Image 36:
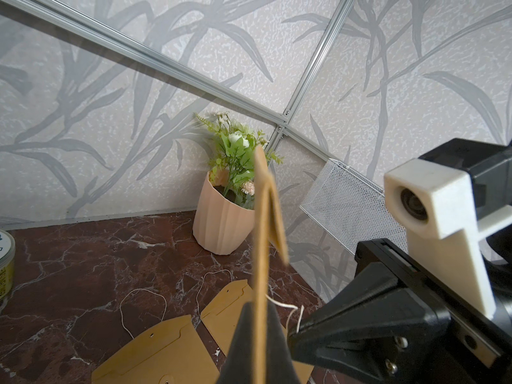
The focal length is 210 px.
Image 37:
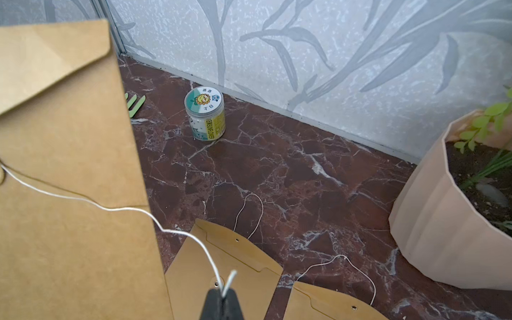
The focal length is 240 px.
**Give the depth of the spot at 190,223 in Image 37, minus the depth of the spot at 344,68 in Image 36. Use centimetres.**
-28.8 centimetres

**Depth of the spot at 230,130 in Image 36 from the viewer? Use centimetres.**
around 61.1 centimetres

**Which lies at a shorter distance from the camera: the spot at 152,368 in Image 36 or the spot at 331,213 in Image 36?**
the spot at 152,368 in Image 36

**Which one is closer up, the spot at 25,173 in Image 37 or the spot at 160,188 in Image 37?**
the spot at 25,173 in Image 37

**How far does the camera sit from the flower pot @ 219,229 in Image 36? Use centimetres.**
around 58.5 centimetres

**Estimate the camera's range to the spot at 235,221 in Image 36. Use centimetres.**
around 56.8 centimetres

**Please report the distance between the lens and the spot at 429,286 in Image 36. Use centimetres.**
around 13.9 centimetres

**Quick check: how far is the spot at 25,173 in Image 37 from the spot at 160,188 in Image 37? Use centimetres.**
around 37.4 centimetres

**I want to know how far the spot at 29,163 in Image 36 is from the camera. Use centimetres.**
around 42.3 centimetres

